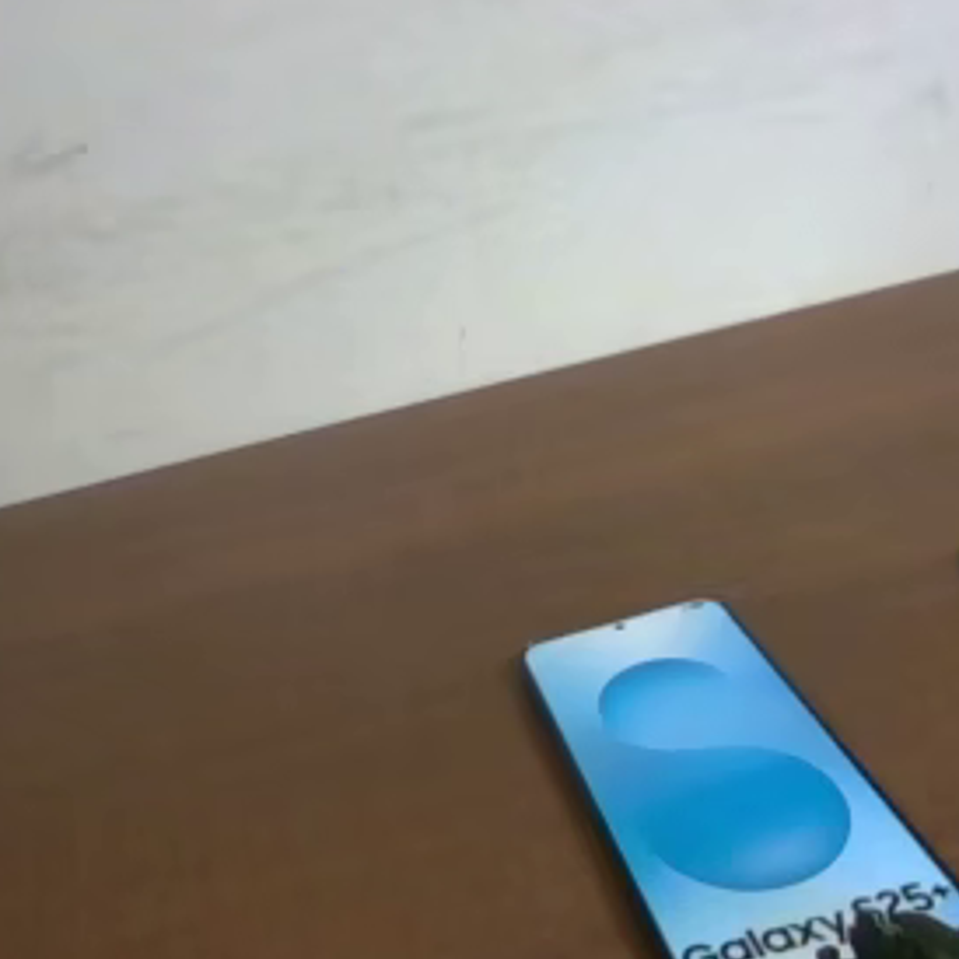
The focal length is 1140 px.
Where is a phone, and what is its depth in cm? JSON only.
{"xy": [771, 852], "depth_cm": 30.5}
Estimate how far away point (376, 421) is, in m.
0.620
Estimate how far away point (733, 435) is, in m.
0.524
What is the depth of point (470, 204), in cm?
58.5
